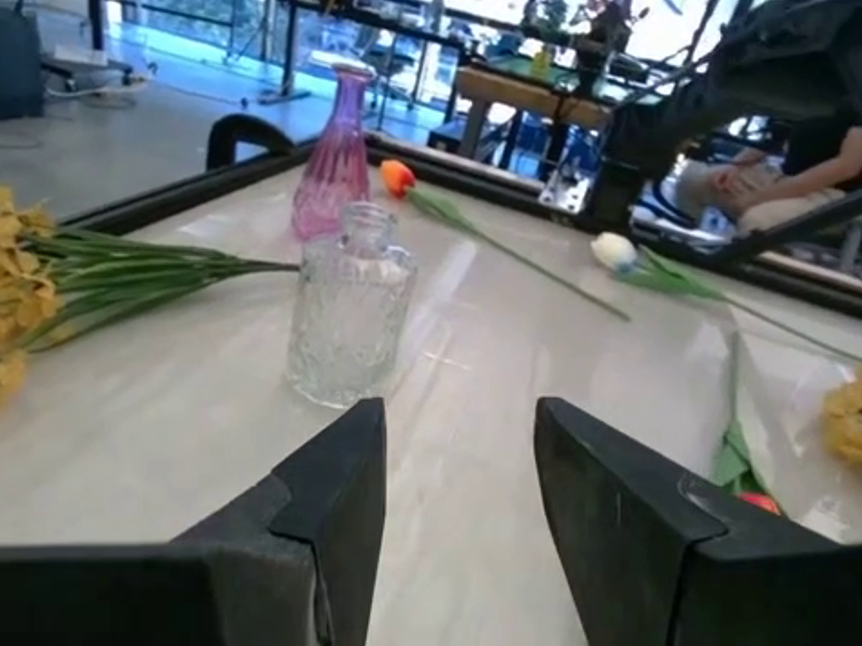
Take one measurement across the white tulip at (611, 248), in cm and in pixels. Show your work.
Real size ≈ 4.8 cm
Edge pixels: (598, 235), (630, 267)
Size in pixels = √((630 − 598)² + (267 − 235)²) = 45 px
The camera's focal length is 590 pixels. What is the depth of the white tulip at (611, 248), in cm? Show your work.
Distance from the camera = focal length × real size / size in pixels = 590 × 4.8 / 45 = 62.9 cm
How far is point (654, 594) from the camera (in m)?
0.065
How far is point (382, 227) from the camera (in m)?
0.303
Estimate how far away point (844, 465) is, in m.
0.394
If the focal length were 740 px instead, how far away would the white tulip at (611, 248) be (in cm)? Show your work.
Distance from the camera = focal length × real size / size in pixels = 740 × 4.8 / 45 = 78.9 cm
